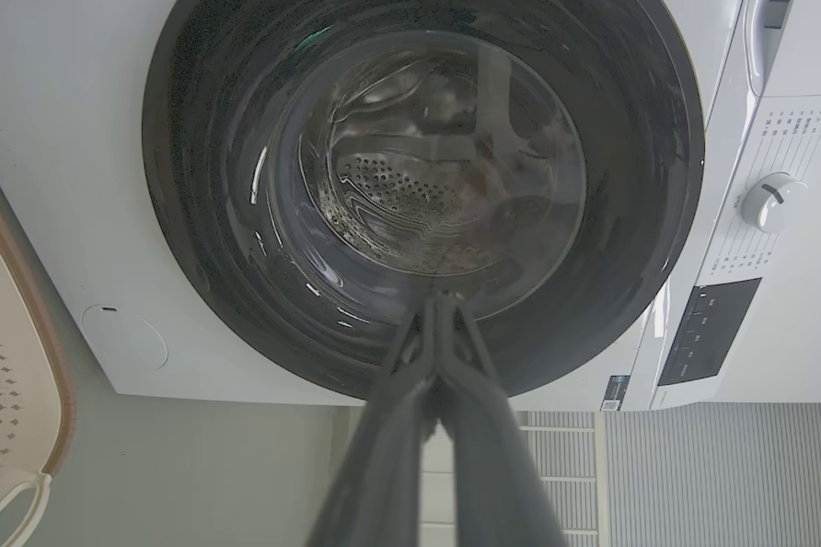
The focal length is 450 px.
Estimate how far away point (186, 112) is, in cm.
38.0
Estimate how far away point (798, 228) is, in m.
0.485
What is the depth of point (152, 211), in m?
0.463
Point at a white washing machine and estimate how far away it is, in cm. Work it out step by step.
Position in the image: (298, 141)
Edge pixels: (1, 185), (811, 185)
Span in pixels = 811 - 1 = 810 px
Real span ~ 84.4 cm
Depth = focal length * real span / span in pixels = 450 * 84.4 / 810 = 46.9 cm
